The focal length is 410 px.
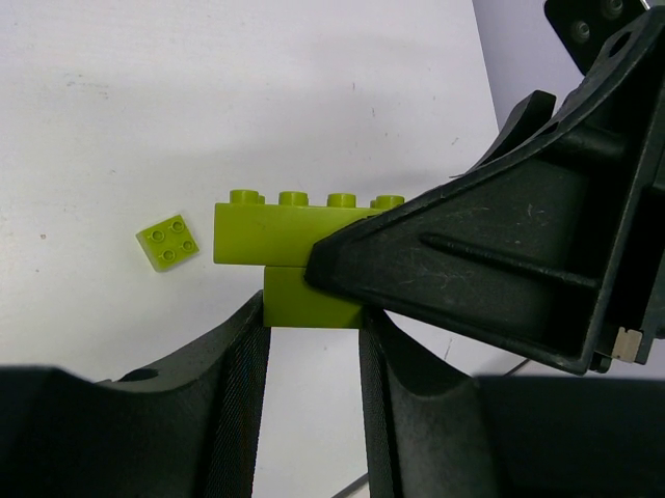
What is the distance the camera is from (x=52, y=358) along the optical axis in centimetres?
26.1

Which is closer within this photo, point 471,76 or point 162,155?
point 162,155

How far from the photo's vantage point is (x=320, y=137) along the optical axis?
0.41 m

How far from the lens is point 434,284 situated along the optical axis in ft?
0.38

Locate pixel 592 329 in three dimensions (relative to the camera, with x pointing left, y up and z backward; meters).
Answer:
(-0.066, -0.020, -0.101)

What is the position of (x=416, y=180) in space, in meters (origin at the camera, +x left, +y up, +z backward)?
(-0.103, 0.087, -0.493)

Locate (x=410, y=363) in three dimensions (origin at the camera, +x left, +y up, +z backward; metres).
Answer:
(-0.017, -0.023, -0.084)

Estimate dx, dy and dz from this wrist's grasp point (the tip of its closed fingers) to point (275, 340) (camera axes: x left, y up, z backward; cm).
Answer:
(4.3, -6.1, -20.9)

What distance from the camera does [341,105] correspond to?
433 millimetres

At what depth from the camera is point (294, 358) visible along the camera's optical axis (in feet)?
1.21

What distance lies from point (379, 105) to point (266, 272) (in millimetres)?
392

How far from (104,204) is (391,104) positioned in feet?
1.10

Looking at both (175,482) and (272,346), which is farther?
(272,346)

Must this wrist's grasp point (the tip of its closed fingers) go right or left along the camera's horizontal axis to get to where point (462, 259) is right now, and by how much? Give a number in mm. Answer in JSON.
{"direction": "right", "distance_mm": 43}

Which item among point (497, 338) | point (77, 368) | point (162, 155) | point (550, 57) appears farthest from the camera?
point (550, 57)

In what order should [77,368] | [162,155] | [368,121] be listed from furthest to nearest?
[368,121], [162,155], [77,368]

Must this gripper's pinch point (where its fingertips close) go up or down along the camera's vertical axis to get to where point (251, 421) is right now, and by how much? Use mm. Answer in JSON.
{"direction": "down", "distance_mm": 30}

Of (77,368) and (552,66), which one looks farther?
(552,66)

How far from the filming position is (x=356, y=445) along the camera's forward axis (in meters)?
0.40

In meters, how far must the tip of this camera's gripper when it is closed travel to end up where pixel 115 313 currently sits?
0.20

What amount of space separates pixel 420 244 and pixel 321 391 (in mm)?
299

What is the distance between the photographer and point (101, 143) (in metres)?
0.29

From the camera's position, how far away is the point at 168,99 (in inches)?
12.76

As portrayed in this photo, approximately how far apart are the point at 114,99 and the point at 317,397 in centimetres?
30.1

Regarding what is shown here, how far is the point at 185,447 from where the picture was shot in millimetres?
64

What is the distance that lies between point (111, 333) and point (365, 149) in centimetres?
30.4

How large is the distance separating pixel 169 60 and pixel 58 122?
3.99 inches
